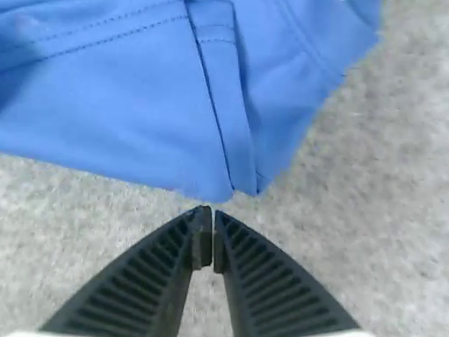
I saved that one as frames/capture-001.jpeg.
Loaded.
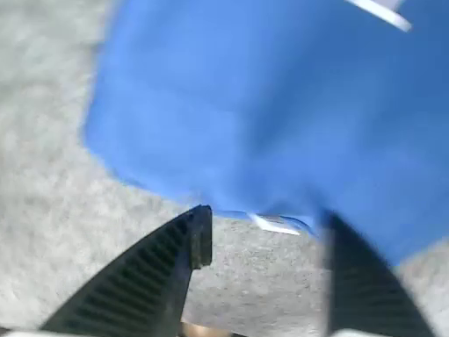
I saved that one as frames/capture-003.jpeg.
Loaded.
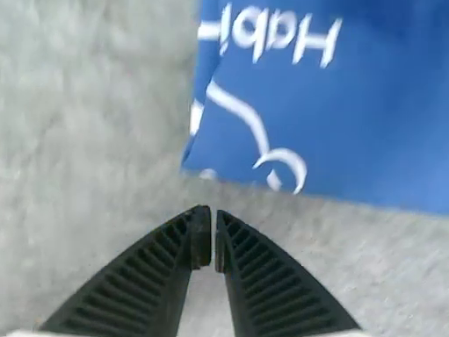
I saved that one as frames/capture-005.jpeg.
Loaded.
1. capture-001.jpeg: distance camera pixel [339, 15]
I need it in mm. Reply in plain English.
152 mm from the camera.
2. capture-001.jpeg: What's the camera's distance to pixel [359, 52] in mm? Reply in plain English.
Roughly 159 mm.
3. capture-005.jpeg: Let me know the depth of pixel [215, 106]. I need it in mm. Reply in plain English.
It's 183 mm away.
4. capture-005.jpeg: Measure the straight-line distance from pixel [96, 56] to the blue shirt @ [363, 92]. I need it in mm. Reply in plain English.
128 mm
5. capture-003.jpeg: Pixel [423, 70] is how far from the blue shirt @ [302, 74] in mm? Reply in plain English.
That's roughly 46 mm.
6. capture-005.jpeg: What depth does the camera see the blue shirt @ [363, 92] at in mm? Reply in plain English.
Estimated at 180 mm.
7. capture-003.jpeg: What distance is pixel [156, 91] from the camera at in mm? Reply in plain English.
Approximately 165 mm.
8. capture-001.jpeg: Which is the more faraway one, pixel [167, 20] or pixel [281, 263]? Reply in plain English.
It's pixel [167, 20].
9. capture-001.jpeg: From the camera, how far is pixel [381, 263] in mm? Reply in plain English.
About 205 mm from the camera.
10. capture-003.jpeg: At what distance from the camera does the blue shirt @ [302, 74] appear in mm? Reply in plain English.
155 mm from the camera.
